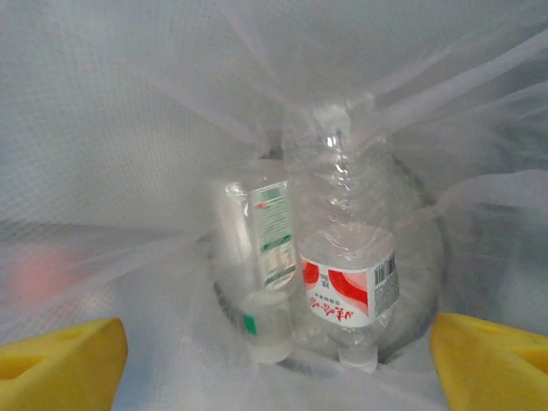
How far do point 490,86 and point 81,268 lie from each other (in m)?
0.381

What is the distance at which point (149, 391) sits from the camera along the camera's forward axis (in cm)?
32.6

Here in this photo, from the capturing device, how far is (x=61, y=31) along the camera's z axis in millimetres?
387

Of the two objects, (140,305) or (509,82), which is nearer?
(509,82)

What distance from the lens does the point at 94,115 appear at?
0.368 metres

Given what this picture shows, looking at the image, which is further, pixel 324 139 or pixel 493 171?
pixel 324 139

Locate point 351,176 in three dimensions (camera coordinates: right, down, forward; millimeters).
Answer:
(54, -21, 237)

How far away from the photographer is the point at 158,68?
1.195 feet

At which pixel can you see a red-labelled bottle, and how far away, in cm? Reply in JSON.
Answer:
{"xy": [347, 291], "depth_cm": 22.6}

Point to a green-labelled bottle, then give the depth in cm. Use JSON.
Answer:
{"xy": [270, 231], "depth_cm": 26.5}

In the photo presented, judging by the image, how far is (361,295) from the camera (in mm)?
226

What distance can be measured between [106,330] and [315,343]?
0.260 meters

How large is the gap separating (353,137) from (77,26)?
1.190 ft

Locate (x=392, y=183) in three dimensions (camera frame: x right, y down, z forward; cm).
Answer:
(11.1, -2.1, 31.6)

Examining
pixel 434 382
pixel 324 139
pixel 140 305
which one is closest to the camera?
pixel 324 139

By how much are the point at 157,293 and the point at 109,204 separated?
109 millimetres

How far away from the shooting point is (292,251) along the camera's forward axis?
10.48 inches

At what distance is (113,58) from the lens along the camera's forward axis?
0.373 meters

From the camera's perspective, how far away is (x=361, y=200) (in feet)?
0.798
